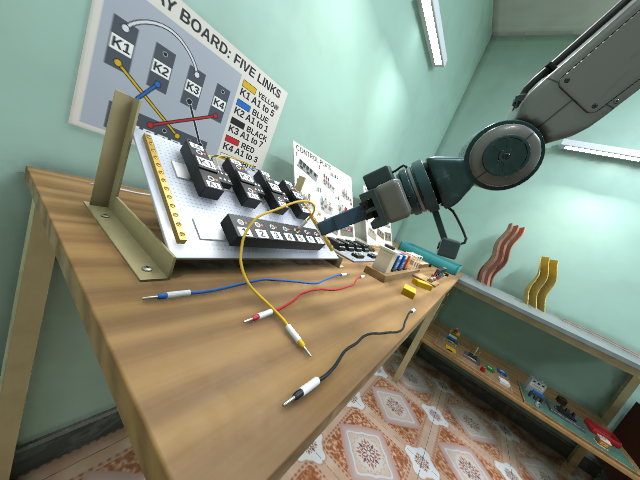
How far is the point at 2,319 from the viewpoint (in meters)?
0.480

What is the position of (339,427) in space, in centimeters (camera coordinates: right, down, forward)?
(9.0, 86.3, 111.4)

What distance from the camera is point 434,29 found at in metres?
1.134

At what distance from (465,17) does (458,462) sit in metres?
2.452

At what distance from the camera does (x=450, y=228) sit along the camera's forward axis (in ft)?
6.561

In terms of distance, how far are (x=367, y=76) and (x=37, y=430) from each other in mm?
1528

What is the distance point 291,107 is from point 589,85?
0.719m

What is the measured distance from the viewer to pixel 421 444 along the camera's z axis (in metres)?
1.206

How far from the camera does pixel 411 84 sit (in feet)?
4.269

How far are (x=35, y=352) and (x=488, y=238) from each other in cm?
234.8

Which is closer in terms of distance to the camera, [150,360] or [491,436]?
[150,360]

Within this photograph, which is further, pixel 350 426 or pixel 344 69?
pixel 350 426

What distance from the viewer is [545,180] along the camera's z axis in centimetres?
169.7

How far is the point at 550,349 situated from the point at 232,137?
227.4 centimetres

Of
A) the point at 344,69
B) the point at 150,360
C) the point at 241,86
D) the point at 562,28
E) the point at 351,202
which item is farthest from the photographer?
the point at 562,28

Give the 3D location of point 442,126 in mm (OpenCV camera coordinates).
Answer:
(988, -915, 1952)

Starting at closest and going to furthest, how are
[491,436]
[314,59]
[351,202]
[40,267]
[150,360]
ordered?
1. [150,360]
2. [40,267]
3. [314,59]
4. [351,202]
5. [491,436]

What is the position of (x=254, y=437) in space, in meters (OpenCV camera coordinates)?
(-0.039, 0.118, 0.145)

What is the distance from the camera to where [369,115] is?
3.704ft

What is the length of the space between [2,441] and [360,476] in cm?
106.2

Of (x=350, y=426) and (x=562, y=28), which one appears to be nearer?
(x=350, y=426)

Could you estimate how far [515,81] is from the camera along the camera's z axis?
1.826 m

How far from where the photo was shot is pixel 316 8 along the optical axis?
2.317 ft
